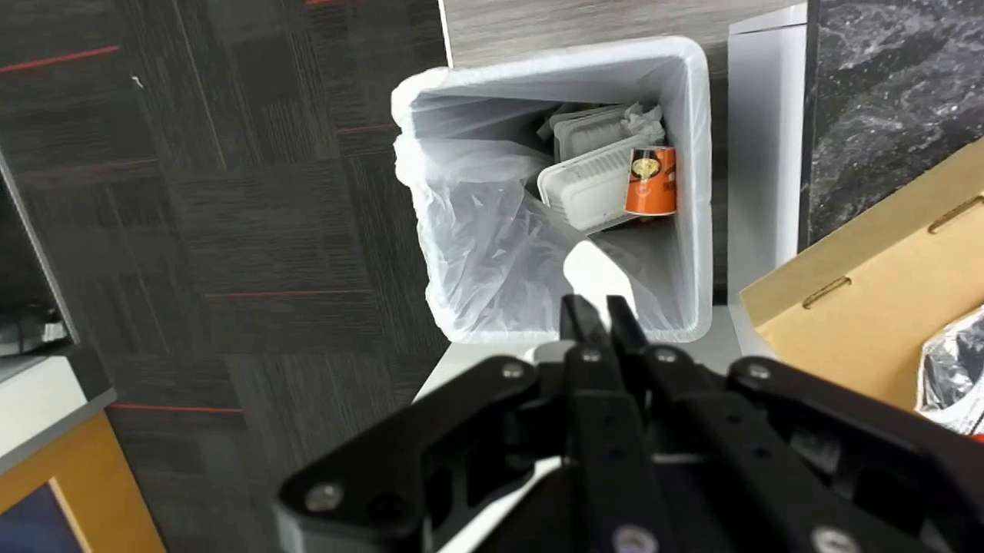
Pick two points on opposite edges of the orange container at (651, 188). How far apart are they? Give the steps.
Physical span ≈ 11.7 cm
Opposite edges: (651, 147), (651, 216)
Apparent span = 216 − 147 = 69 px
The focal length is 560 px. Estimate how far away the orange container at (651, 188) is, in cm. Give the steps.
Depth = focal length × physical span ÷ apparent span = 560 × 11.7 ÷ 69 = 95.0 cm
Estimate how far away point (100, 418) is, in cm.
235.3
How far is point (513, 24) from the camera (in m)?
1.347
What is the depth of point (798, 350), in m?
0.455
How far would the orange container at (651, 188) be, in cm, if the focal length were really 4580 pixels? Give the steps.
Depth = focal length × physical span ÷ apparent span = 4580 × 11.7 ÷ 69 = 776.6 cm
